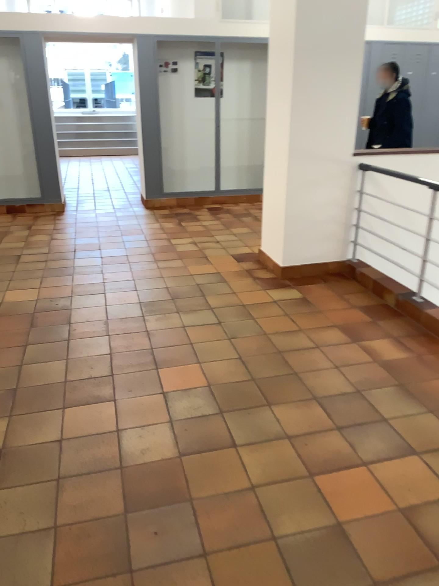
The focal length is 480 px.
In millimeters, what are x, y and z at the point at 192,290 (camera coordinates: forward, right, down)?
(3896, -213, 33)

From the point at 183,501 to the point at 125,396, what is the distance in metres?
0.79

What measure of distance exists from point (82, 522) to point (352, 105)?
3417mm

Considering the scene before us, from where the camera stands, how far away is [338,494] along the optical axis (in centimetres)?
192

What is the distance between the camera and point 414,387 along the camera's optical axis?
8.59ft

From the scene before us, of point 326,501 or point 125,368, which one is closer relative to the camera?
point 326,501

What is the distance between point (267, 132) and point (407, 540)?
3.28 m

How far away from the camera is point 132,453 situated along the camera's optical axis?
2143mm

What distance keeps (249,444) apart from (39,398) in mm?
1129

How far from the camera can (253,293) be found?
3.85 m

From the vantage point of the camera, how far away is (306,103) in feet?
12.1

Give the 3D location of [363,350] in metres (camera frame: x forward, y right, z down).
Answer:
(3.01, 0.90, 0.39)

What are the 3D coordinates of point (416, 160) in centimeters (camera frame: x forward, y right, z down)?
(410, 167, -107)

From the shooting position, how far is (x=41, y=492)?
75.9 inches

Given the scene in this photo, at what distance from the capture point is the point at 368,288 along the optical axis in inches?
153

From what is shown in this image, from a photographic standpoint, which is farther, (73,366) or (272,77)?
(272,77)

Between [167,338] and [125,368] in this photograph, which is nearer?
[125,368]

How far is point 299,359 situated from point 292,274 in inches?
54.6

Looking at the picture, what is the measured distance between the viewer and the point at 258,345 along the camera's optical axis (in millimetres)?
3062

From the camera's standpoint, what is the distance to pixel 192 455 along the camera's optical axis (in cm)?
213

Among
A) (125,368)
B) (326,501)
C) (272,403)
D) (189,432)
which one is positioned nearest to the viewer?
(326,501)

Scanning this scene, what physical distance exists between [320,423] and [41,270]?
3.01 meters

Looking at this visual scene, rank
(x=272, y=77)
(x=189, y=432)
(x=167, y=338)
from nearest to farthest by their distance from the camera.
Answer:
1. (x=189, y=432)
2. (x=167, y=338)
3. (x=272, y=77)
